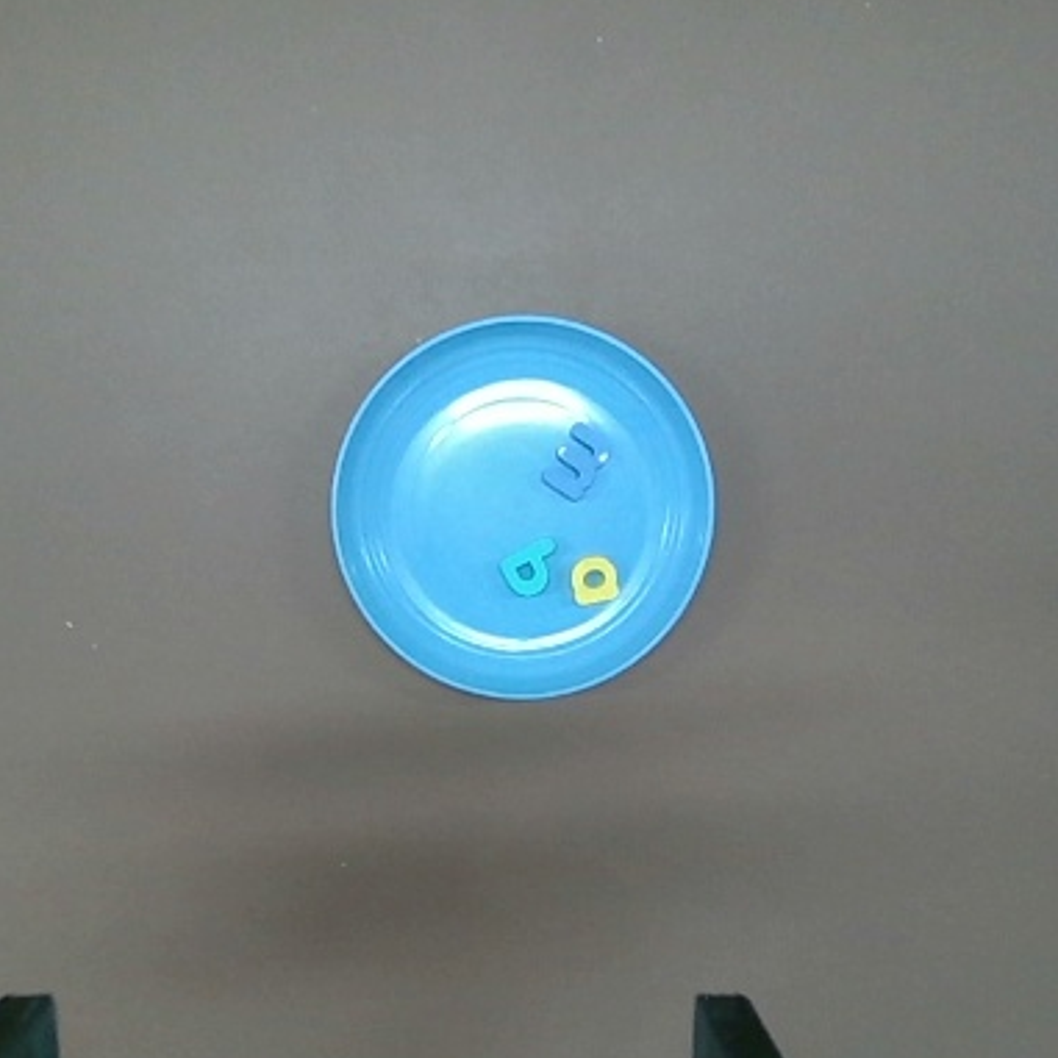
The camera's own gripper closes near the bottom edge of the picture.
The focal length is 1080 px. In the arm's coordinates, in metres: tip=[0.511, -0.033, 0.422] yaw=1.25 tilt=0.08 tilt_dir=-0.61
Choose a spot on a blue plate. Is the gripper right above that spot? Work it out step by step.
Blue plate: pixel (434, 487)
Where the gripper would land: (447, 596)
Offset right in the picture ≈ -0.006 m
Offset up in the picture ≈ 0.058 m
Picture right, in the arm's axes = (cos(yaw), sin(yaw)) = (cos(1.25), sin(1.25)) = (0.315, 0.949)
Picture up, in the arm's axes = (-sin(yaw), cos(yaw)) = (-0.949, 0.315)
Move = offset right × picture right + offset up × picture up = -0.006 × (0.315, 0.949) + 0.058 × (-0.949, 0.315) = (-0.057, 0.013) m
Goal = tip + move = (0.511, -0.033) + (-0.057, 0.013) = (0.454, -0.020) m
Length of the move = √((-0.057)² + 0.013²) = 0.058 m
Lined up (within 0.02 m)? 0.058 ≥ 0.02, so no
